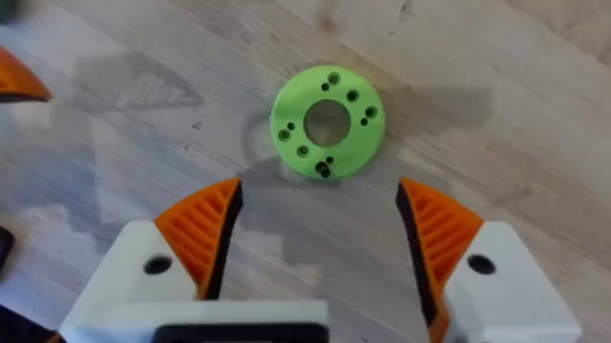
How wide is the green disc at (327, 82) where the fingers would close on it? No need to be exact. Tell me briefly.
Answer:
Probably around 9 centimeters.
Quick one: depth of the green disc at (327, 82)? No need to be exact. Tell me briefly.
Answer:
Roughly 26 centimeters.
